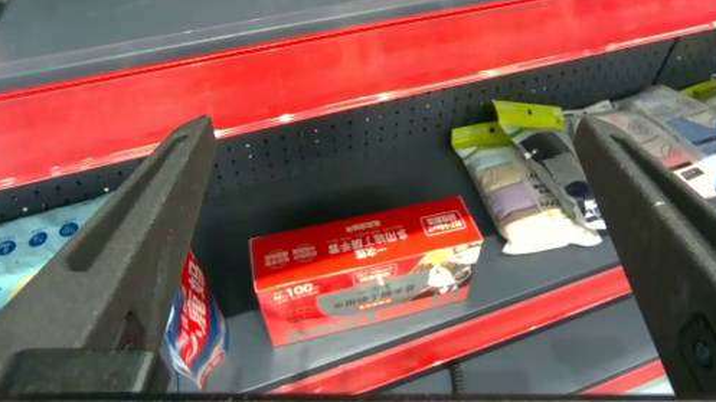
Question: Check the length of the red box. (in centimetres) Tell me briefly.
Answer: Probably 23.5 cm.

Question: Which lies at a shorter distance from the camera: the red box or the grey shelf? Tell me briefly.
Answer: That would be the grey shelf.

